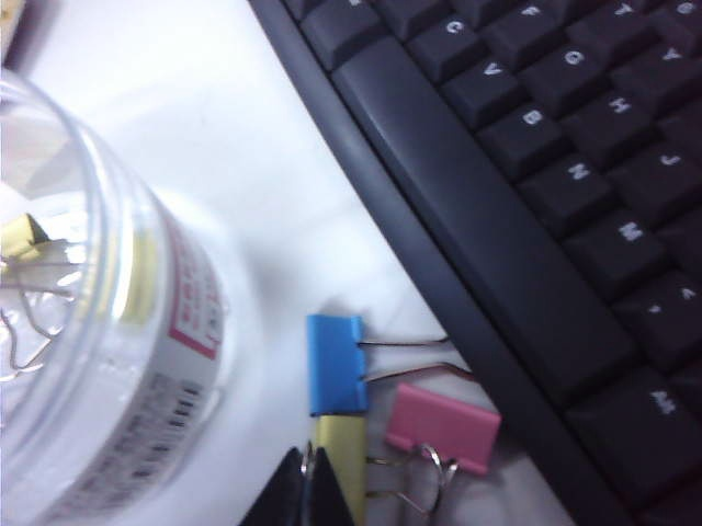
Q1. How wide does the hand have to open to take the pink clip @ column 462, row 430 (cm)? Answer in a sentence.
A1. The real width of the pink clip @ column 462, row 430 is roughly 1.3 cm.

